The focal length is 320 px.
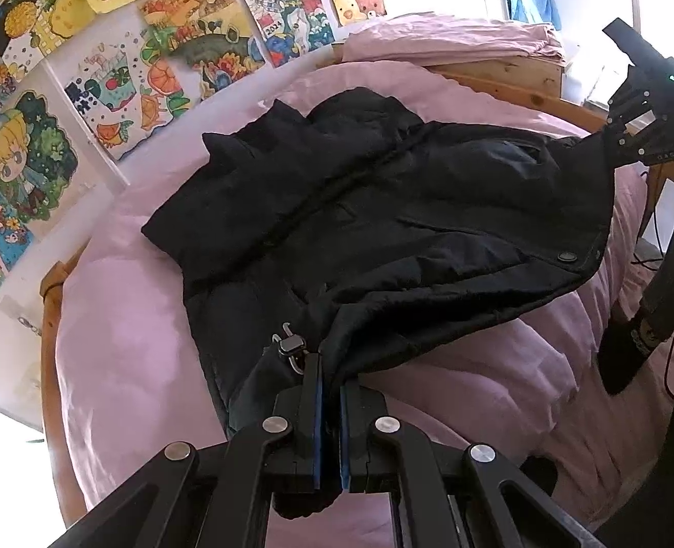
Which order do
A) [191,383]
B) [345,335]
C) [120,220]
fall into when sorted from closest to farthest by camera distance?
[345,335], [191,383], [120,220]

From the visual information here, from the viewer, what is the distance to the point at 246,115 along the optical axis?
755mm

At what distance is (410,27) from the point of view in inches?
28.40

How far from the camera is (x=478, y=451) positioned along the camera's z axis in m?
0.063

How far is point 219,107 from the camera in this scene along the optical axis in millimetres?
769

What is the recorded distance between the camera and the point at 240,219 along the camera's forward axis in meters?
0.412

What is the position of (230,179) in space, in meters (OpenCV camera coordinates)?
(-0.176, -0.159, 0.486)

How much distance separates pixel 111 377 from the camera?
11.62 inches

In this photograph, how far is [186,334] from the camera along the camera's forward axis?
0.341 m

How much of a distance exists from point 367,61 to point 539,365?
86.1 centimetres

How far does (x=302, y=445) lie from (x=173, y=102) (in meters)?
0.893

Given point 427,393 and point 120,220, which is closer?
point 427,393

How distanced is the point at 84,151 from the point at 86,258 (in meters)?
0.311

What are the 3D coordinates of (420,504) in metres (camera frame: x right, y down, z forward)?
(0.017, 0.045, 0.048)

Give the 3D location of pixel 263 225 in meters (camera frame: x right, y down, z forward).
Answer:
(-0.096, -0.063, 0.399)

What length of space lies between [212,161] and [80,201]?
44.6 centimetres

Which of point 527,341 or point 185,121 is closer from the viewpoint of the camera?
point 527,341

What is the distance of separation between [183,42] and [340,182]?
660mm

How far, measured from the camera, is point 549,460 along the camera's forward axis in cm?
25.6

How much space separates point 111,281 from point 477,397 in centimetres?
53.6

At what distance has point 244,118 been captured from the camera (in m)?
0.749

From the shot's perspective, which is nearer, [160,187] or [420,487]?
[420,487]

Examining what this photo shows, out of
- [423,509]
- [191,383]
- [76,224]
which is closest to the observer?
[423,509]
